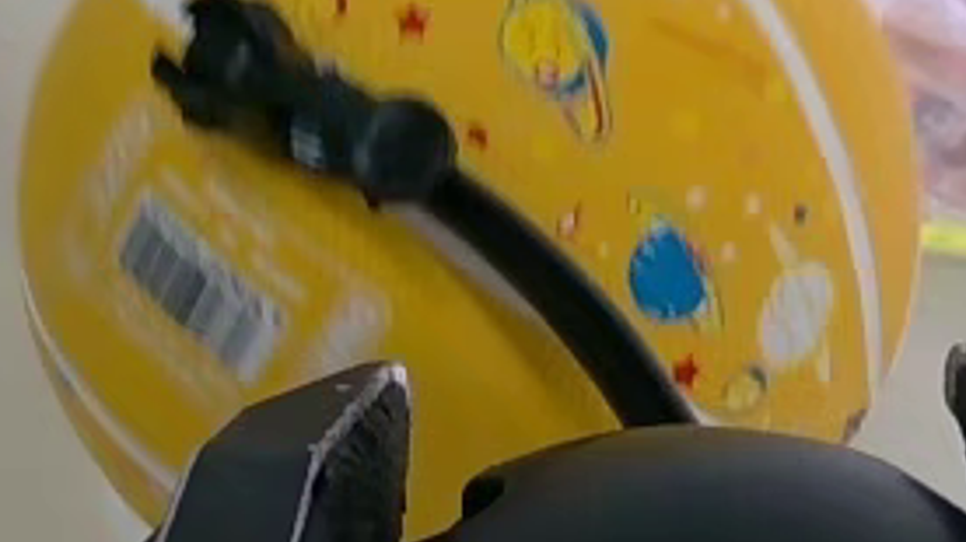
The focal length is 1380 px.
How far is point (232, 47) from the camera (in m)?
0.18
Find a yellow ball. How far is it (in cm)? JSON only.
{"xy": [652, 54], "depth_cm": 20.3}
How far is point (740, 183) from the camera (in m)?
0.21
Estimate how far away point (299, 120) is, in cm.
17.7
